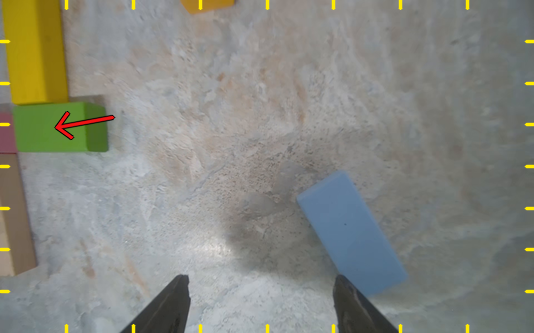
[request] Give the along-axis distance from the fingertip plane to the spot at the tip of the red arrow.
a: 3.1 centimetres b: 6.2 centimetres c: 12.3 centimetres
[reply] b
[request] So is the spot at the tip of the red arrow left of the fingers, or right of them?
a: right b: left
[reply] b
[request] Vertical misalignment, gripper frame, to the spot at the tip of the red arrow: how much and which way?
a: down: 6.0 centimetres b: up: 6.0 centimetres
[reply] b
